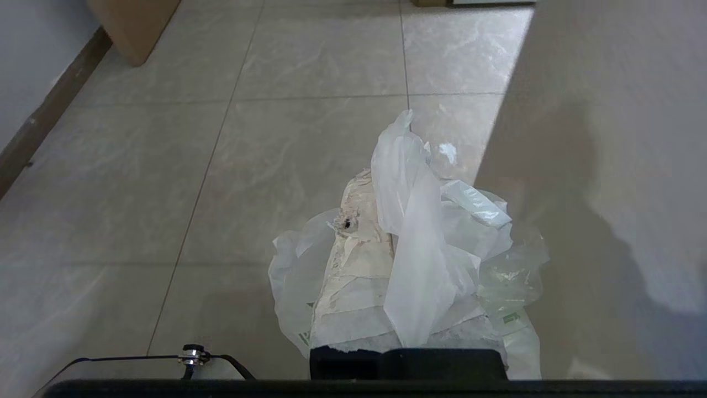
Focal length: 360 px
**Question:** Tell me which of the point at (314, 136) and the point at (601, 213) sits nearer to the lens.
**Answer:** The point at (601, 213).

**Question:** Which has the larger depth value, the point at (479, 116) or the point at (223, 37)?
**Answer:** The point at (223, 37).

**Question:** So how far away from us is the point at (596, 111) in this picture, in centimetres?
**Answer:** 25.1 centimetres.

